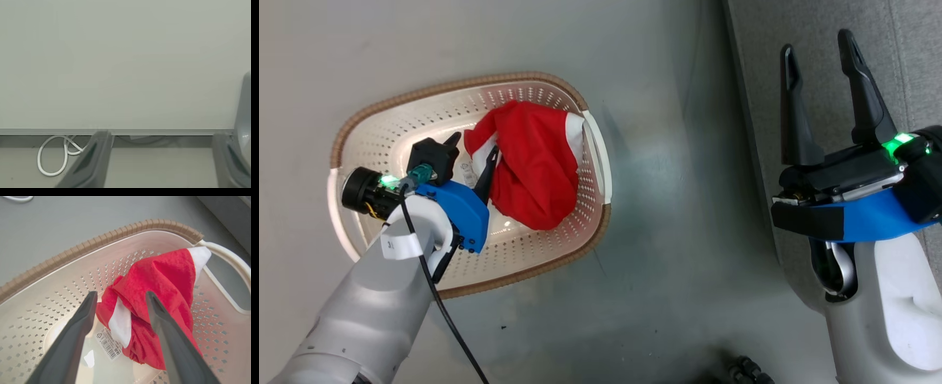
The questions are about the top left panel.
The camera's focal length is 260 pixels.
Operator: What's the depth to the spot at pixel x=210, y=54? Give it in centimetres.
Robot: about 54.0cm
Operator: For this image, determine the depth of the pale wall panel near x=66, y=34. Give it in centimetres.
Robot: about 56.2cm
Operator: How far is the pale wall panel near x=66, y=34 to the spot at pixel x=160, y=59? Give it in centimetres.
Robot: about 19.8cm
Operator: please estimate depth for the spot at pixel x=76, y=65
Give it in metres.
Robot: about 0.593m
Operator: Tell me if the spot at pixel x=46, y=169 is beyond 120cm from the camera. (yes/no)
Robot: no
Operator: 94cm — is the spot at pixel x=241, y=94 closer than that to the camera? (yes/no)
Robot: yes
